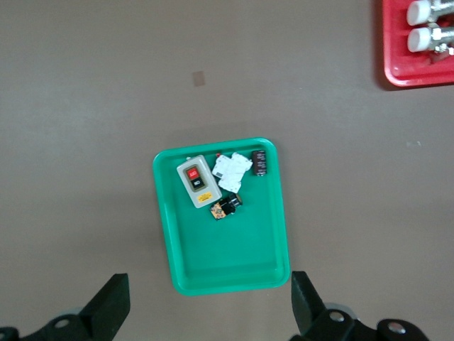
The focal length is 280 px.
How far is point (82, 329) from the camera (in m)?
0.099
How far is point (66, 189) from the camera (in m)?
0.625
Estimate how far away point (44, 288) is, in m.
0.664
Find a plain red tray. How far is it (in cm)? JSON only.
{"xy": [407, 69], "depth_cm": 54.8}
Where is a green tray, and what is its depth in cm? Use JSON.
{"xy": [237, 252], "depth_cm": 62.5}
